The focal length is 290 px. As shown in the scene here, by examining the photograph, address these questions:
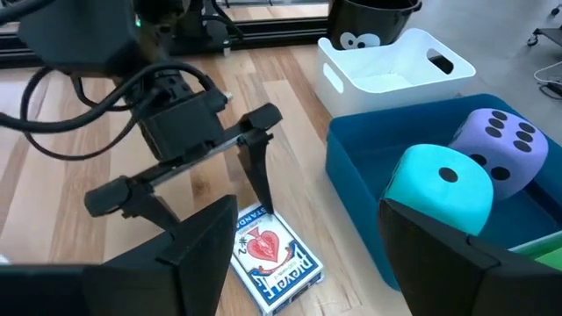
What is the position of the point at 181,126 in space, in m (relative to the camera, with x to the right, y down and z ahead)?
(-0.070, -0.023, 0.200)

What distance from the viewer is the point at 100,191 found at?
8.70 inches

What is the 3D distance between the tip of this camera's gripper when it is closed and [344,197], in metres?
0.22

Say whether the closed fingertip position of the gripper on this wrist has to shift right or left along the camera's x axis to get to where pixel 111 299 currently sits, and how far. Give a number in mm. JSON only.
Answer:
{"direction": "left", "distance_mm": 35}

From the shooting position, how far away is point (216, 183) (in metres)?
0.33

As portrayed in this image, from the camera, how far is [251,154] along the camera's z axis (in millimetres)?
271

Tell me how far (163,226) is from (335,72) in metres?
0.28

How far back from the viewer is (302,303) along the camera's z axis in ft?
0.84

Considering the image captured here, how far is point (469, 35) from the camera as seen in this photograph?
274.7cm

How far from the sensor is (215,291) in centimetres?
8.4

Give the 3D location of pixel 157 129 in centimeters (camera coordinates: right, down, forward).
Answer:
(-8.5, -2.1, 19.7)

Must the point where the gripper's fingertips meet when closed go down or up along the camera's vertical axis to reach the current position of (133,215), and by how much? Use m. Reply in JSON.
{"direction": "down", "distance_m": 0.027}

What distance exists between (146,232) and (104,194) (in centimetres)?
8.1

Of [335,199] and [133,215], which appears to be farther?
[335,199]

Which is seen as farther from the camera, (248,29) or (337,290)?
(248,29)

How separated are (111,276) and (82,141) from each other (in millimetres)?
388

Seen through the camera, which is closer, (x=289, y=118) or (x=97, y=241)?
(x=97, y=241)

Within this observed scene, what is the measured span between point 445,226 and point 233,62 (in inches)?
18.86

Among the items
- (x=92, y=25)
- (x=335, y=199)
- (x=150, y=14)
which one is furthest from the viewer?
(x=335, y=199)

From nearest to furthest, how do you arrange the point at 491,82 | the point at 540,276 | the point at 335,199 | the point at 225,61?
the point at 540,276, the point at 335,199, the point at 225,61, the point at 491,82

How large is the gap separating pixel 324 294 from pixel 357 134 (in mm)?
187

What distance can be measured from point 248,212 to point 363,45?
341 millimetres

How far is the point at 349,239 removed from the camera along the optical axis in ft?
0.99

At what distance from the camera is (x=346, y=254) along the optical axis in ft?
0.96

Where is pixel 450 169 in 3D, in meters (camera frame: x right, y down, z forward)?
(0.155, 0.009, 0.262)

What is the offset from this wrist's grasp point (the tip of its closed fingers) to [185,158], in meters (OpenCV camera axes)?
(-0.090, -0.019, 0.128)

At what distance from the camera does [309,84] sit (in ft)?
1.57
